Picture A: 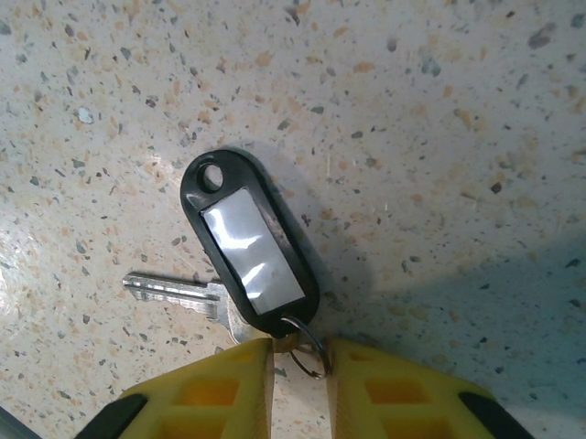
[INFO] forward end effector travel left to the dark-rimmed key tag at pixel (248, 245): 0.7 cm
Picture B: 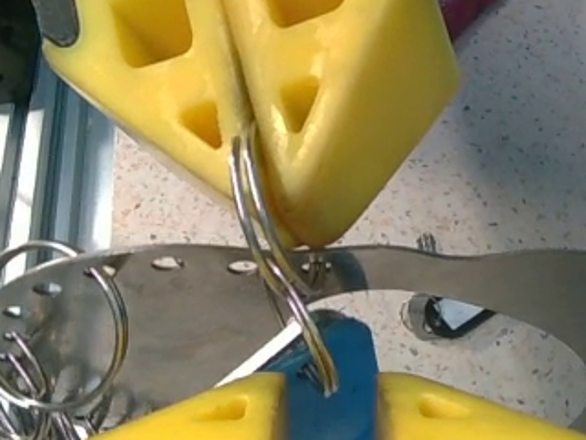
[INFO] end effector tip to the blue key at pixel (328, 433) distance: 1.3 cm
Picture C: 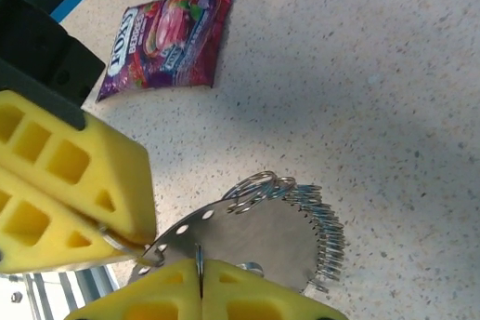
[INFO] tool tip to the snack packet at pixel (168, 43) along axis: 33.0 cm
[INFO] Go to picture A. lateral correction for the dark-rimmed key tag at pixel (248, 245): left
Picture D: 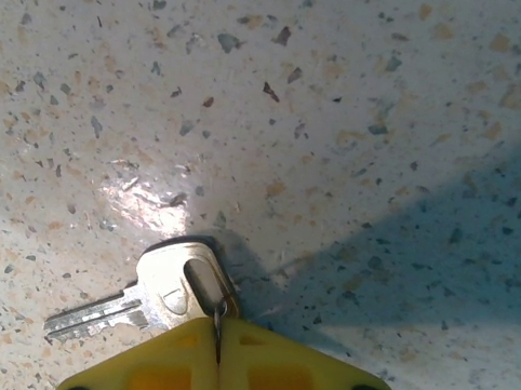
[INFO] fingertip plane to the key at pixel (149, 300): 0.9 cm
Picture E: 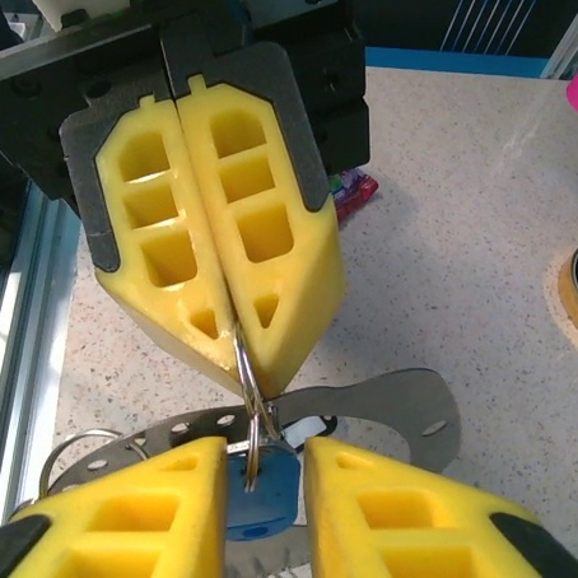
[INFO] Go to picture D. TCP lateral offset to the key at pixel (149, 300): left by 1.7 cm
